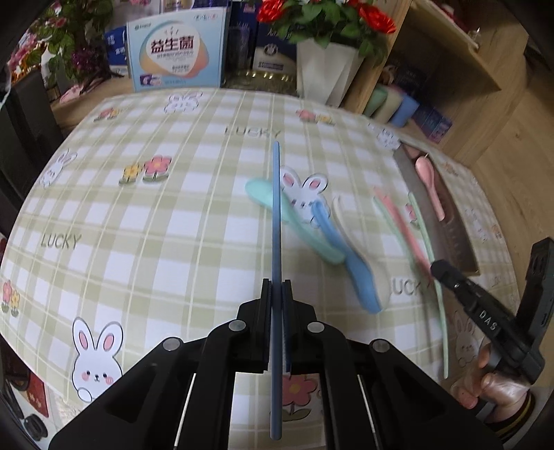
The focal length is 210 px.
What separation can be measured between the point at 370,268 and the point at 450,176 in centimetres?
47.0

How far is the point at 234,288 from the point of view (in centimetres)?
19.8

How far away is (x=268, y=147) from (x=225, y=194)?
0.375ft

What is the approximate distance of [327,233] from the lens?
241mm

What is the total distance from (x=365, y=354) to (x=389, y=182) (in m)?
0.33

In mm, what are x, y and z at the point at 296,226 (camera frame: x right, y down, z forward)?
(24, -4, 245)

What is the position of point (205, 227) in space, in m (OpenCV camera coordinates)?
(-0.077, -0.003, 0.224)

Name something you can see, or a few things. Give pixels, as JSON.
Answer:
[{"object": "dark blue chopstick", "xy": [276, 208]}]

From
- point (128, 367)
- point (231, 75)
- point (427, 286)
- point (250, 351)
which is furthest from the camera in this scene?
point (231, 75)

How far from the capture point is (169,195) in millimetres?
237

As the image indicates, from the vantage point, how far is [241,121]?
1.111ft

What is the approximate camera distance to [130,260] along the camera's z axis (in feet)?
0.61

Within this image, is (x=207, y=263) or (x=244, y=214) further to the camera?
(x=244, y=214)

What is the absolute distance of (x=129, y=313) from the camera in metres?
0.16

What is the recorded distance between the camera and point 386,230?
0.27m

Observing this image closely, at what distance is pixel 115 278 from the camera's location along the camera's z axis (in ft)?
0.57

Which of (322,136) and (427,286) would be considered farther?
(322,136)

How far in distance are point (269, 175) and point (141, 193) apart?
0.17m
